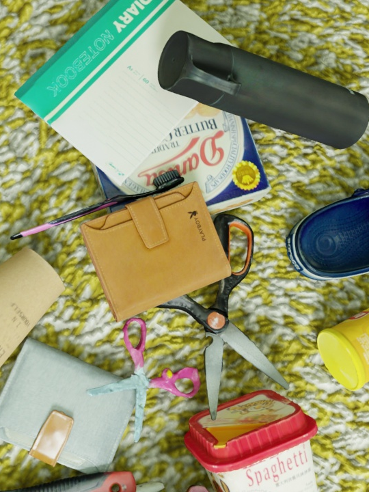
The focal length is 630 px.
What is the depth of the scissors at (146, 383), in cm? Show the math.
Edges: (126, 320), (196, 393)
Real span across the view ≈ 10.4 cm
Apparent span = √((196 − 126)² + (393 − 320)²) = 101 px
Distance = focal length × real span ÷ apparent span = 630 × 10.4 ÷ 101 = 64.9 cm
